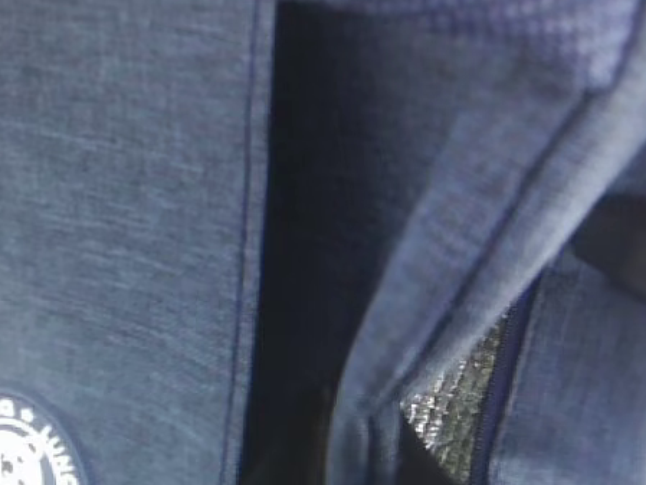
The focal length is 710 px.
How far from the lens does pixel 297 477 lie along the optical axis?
88 mm

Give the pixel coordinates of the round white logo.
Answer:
[19, 469]

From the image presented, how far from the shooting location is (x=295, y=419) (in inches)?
4.09

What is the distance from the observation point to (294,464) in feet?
0.298

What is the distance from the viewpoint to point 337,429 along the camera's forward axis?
3.87 inches

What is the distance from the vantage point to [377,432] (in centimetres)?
9.8
